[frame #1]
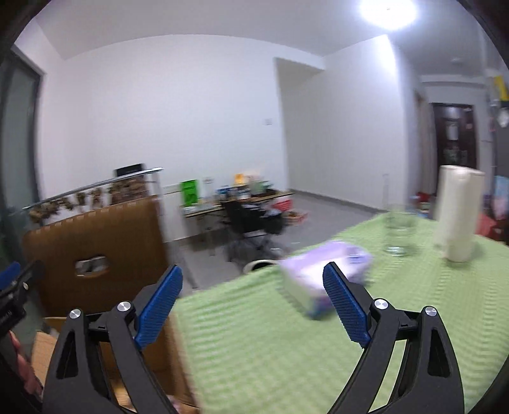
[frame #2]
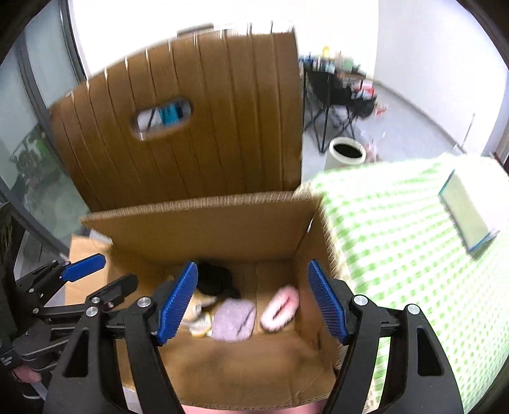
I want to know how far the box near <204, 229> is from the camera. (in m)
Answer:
0.24 meters
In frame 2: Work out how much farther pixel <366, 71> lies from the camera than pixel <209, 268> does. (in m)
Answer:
1.24 meters
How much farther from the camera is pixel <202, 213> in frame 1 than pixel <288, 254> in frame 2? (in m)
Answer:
1.75 meters
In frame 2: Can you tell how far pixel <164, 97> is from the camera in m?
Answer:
0.21 meters
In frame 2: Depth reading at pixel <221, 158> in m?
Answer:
0.27 meters
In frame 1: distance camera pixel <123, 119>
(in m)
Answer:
1.58 meters
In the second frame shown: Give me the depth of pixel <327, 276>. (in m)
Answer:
0.09 meters
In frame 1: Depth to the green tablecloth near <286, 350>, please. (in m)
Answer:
0.21 meters
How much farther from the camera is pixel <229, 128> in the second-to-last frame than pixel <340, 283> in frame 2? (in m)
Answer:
2.10 meters
